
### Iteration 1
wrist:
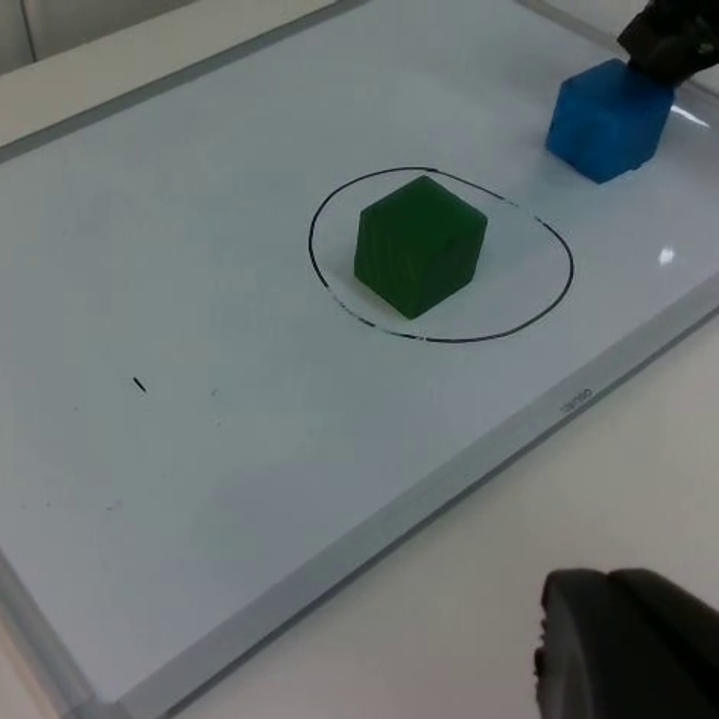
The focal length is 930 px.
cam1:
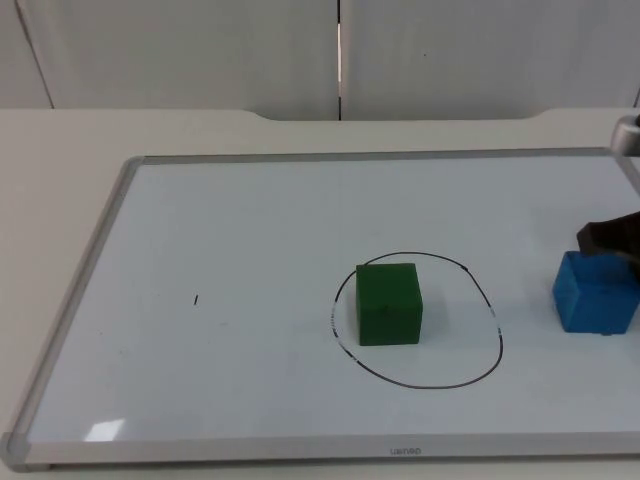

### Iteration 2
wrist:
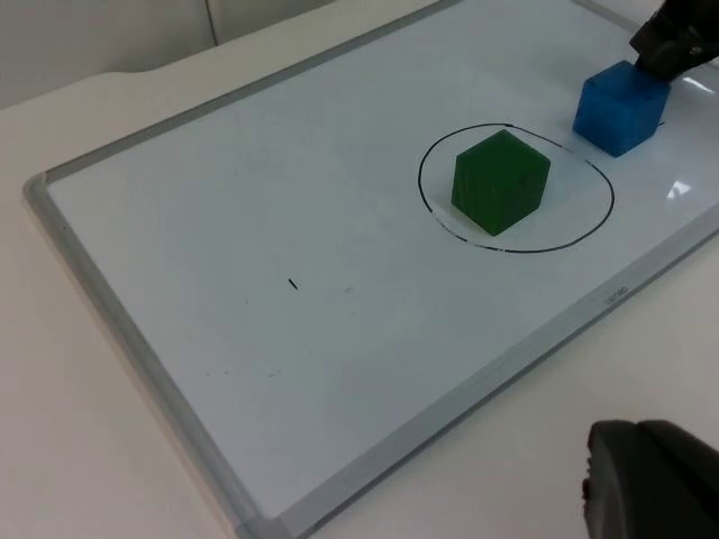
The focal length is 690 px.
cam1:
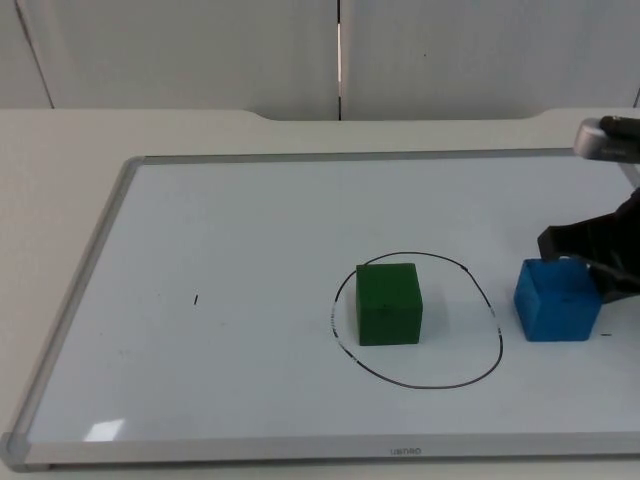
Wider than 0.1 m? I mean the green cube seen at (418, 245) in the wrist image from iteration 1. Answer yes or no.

no

